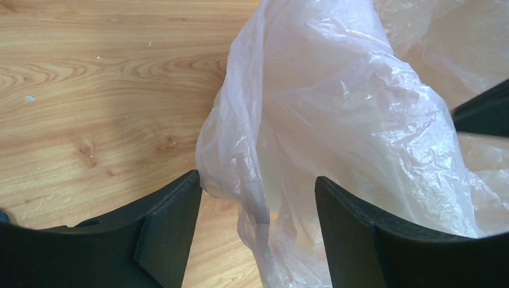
[request] What's the approach distance from the fingertips to the trash bag at (350, 69)?
[reply] About 0.04 m along the axis.
[request] teleop check: sideways distance from claw to the trash bag at (350, 69)?
[reply] I'd say 0.05 m to the right.
